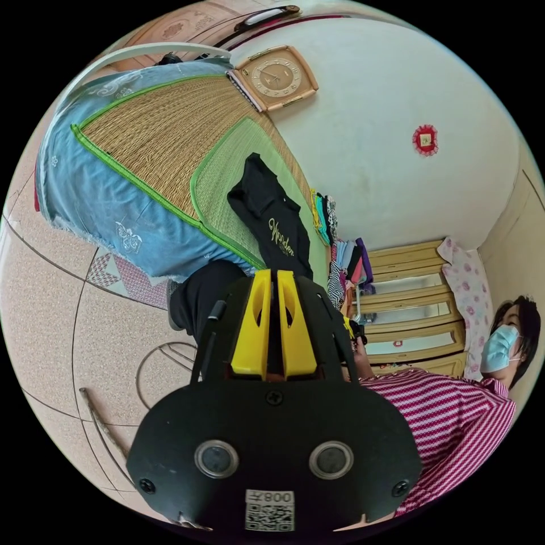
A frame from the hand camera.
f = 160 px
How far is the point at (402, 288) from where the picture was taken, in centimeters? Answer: 186.5 centimeters.
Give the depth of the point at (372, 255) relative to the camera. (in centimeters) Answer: 222.8 centimeters.
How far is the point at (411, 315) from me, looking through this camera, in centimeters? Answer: 169.5 centimeters.
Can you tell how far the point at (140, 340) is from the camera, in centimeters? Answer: 63.9 centimeters.
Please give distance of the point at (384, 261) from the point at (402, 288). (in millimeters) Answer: 487 millimeters.
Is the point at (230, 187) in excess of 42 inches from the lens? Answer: No.
